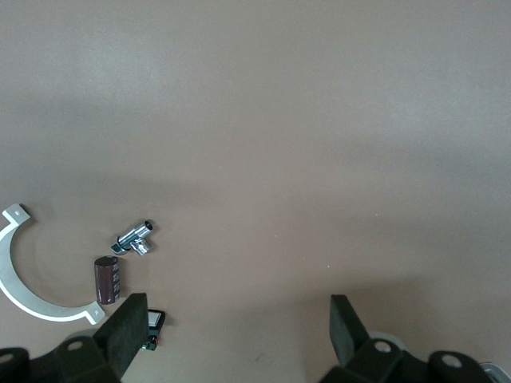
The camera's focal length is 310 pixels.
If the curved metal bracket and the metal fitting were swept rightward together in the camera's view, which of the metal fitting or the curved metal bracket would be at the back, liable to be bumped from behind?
the curved metal bracket
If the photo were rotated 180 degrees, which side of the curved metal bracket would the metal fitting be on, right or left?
left
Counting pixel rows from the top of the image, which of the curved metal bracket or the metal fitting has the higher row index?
the curved metal bracket
